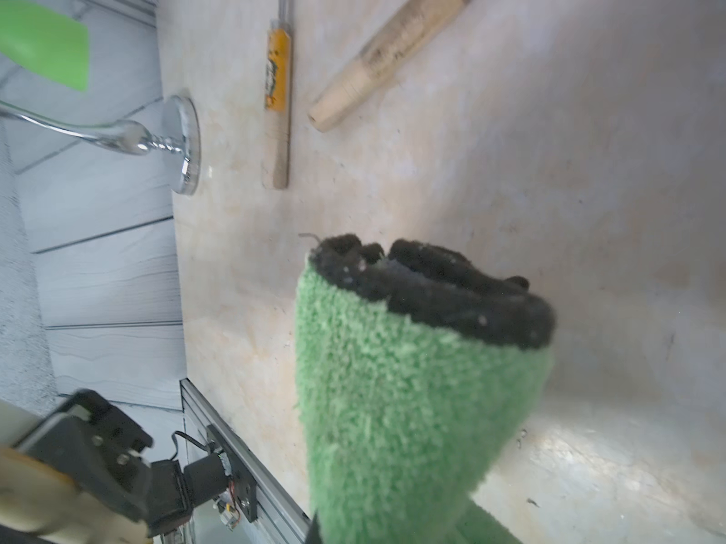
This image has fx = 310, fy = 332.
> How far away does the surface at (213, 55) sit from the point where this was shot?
41.8 cm
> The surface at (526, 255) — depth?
15.4 cm
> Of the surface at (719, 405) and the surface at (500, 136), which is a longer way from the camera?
the surface at (500, 136)
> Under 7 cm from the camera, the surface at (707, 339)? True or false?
false
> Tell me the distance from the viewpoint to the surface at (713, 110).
10.7 cm
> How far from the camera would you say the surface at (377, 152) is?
22.0 cm
